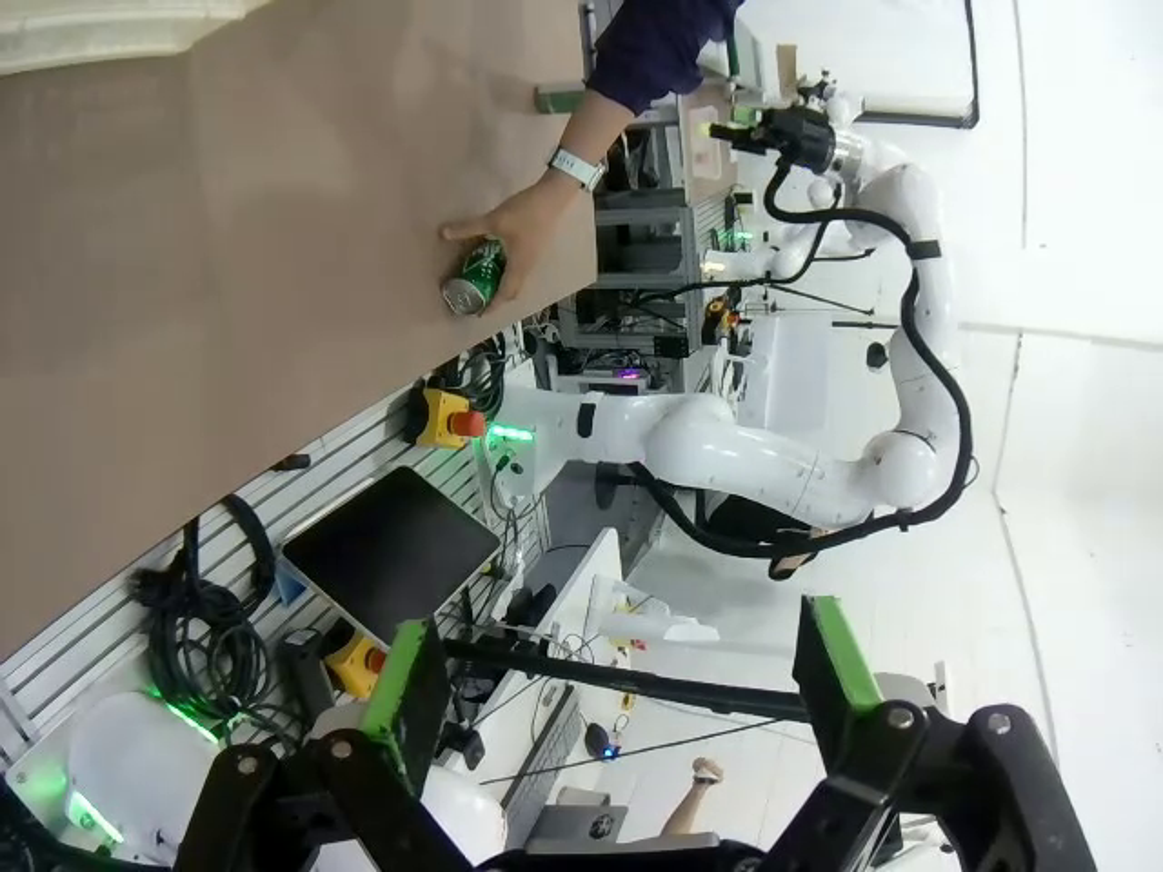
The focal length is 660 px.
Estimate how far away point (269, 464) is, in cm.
51.4
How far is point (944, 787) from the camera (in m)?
0.099
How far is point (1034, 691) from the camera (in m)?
2.645
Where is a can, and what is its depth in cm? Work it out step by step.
Position in the image: (469, 289)
Endpoints: (452, 310), (502, 250)
Size in the image = √((502 - 452)² + (310 - 250)²) = 78 px
Physical size ≈ 9.2 cm
Depth = focal length × physical size / size in the image = 660 × 9.2 / 78 = 77.8 cm
